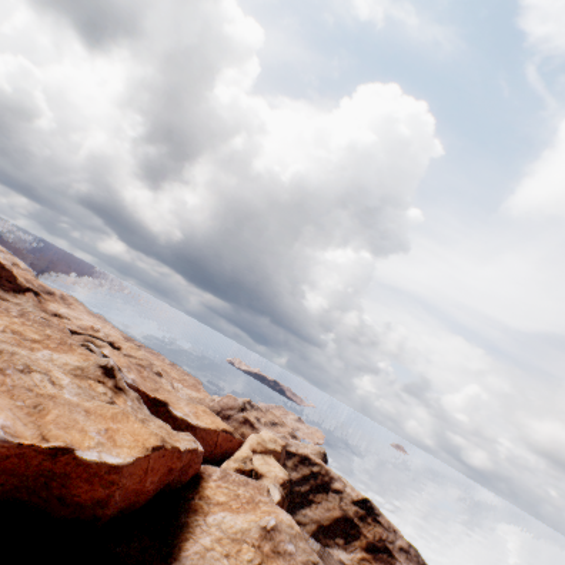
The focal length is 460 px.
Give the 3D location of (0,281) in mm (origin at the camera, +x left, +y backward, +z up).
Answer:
(44772, -68937, -237)

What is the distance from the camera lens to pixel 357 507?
2901 inches

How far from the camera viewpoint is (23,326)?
5429 centimetres

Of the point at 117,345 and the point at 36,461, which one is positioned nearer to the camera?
the point at 36,461

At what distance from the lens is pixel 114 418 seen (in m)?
39.7

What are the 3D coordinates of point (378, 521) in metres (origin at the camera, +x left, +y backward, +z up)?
(-15.28, -72.40, -38.95)

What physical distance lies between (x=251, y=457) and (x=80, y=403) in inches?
1331

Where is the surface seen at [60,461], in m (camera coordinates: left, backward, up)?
(16.01, -30.73, -13.03)

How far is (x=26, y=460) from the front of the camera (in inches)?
1154

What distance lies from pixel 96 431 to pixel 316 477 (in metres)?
51.3

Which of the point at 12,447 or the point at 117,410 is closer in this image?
the point at 12,447

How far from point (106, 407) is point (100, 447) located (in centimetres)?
678

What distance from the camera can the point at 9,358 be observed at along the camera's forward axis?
37.5 metres

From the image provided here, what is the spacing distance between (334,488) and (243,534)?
3485 centimetres

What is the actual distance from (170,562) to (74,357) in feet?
94.1

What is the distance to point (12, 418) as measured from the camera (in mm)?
30465

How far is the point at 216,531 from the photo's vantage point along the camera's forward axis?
45.2 m

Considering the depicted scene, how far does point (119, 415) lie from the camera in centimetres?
4063

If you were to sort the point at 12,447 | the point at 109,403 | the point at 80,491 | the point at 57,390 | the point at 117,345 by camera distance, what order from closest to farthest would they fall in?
1. the point at 12,447
2. the point at 80,491
3. the point at 57,390
4. the point at 109,403
5. the point at 117,345

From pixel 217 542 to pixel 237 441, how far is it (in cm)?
2731

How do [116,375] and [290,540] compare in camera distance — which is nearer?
[290,540]

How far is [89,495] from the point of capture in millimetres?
33265

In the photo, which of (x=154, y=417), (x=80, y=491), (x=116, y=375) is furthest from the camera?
(x=154, y=417)
